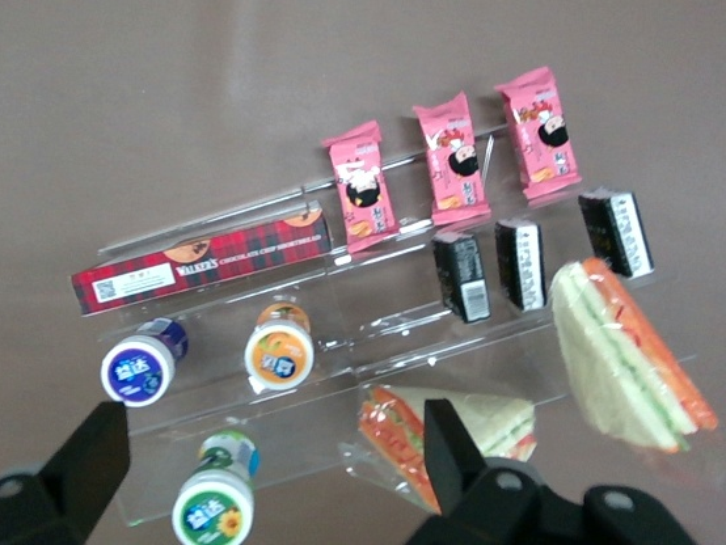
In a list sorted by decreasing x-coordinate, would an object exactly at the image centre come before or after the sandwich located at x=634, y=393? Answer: after
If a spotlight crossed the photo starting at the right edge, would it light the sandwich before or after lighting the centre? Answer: before
